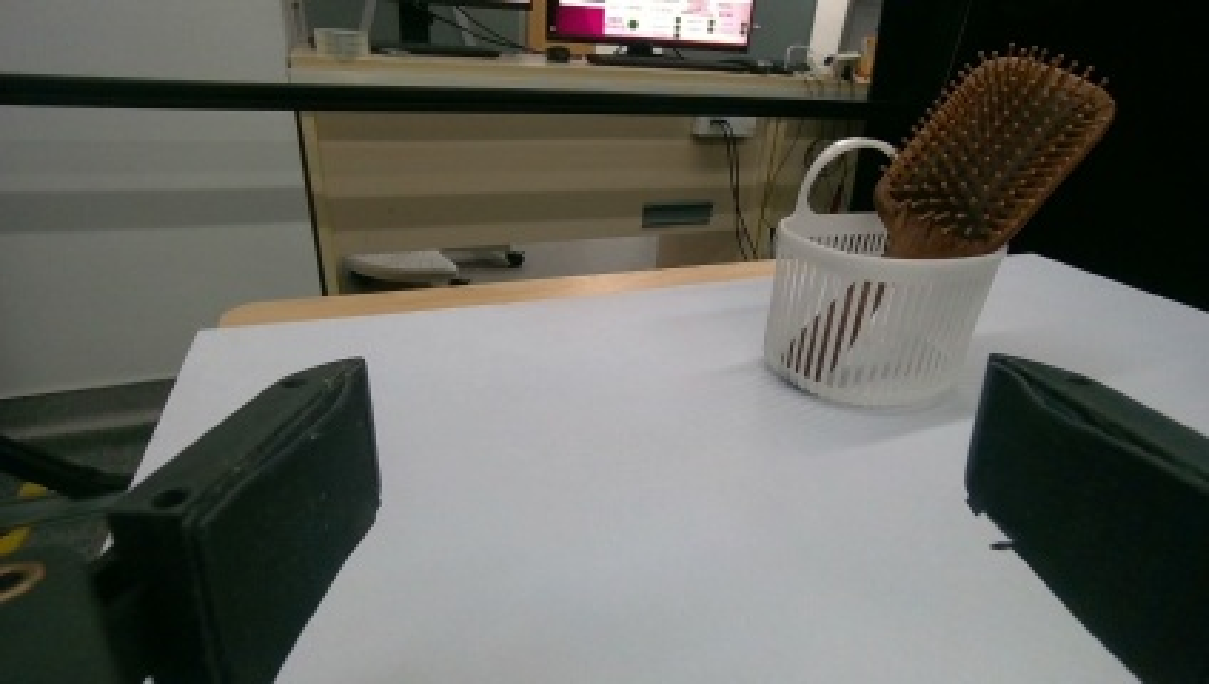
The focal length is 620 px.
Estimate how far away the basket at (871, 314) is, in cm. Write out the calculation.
True size ≈ 12.0 cm
Edges: (776, 241), (976, 317)
Size in the image = √((976 - 776)² + (317 - 241)²) = 214 px
Distance from the camera = focal length · true size / size in the image = 620 · 12.0 / 214 = 34.8 cm
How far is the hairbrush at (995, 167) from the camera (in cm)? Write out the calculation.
True size ≈ 8.5 cm
Edges: (930, 110), (1039, 206)
Size in the image = √((1039 - 930)² + (206 - 110)²) = 145 px
Distance from the camera = focal length · true size / size in the image = 620 · 8.5 / 145 = 36.3 cm
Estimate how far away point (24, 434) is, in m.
1.269
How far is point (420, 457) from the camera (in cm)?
30.0
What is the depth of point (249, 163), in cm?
123.1
